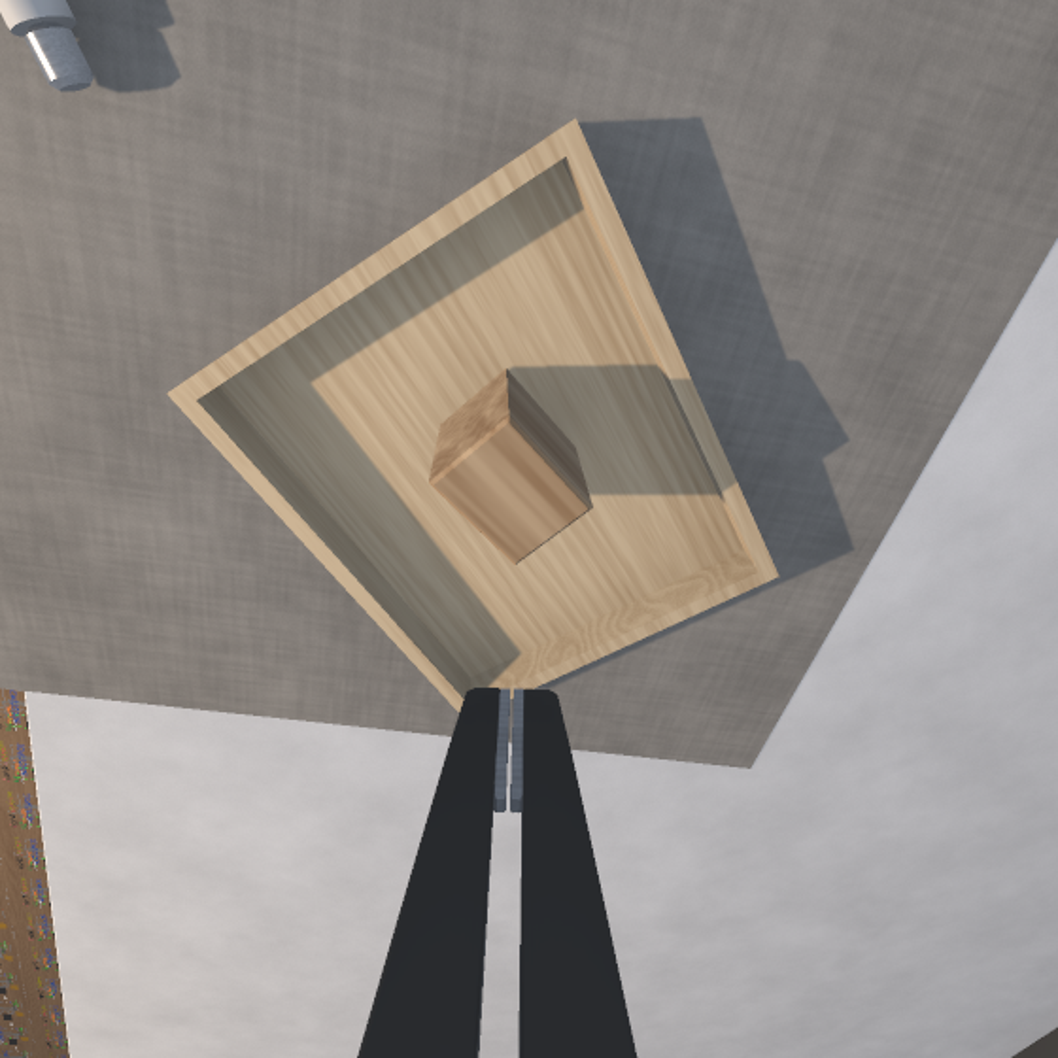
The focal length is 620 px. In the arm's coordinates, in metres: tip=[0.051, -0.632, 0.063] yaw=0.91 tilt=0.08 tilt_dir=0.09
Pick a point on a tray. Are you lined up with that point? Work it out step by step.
Tray: at (431, 354)
Spot straight below the gripper: (505, 500)
Error right in the picture ≈ -0.027 m
Error up in the picture ≈ 0.032 m
Picture right, in the arm's axes = (cos(yaw), sin(yaw)) = (cos(0.91), sin(0.91)) = (0.614, 0.790)
Picture up, in the arm's axes = (-sin(yaw), cos(yaw)) = (-0.790, 0.614)
Move = error right * picture right + error up * picture up = -0.027 * (0.614, 0.790) + 0.032 * (-0.790, 0.614) = (-0.042, -0.002) m
New position = tip + move = (0.051, -0.632) + (-0.042, -0.002) = (0.009, -0.634) m
Length of the move = sqrt((-0.042)^2 + (-0.002)^2) = 0.042 m
Lined up (within 0.02 m)? 0.042 >= 0.02, so no
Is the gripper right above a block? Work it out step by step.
Block: at (509, 469)
Spot straight below the gripper: (505, 500)
Error right in the picture ≈ 0.001 m
Error up in the picture ≈ 0.011 m
Picture right, in the arm's axes = (cos(yaw), sin(yaw)) = (cos(0.91), sin(0.91)) = (0.614, 0.790)
Picture up, in the arm's axes = (-sin(yaw), cos(yaw)) = (-0.790, 0.614)
Move = error right * picture right + error up * picture up = 0.001 * (0.614, 0.790) + 0.011 * (-0.790, 0.614) = (-0.008, 0.008) m
New position = tip + move = (0.051, -0.632) + (-0.008, 0.008) = (0.043, -0.624) m
Length of the move = sqrt((-0.008)^2 + 0.008^2) = 0.011 m
Lined up (within 0.02 m)? 0.011 < 0.02, so yes
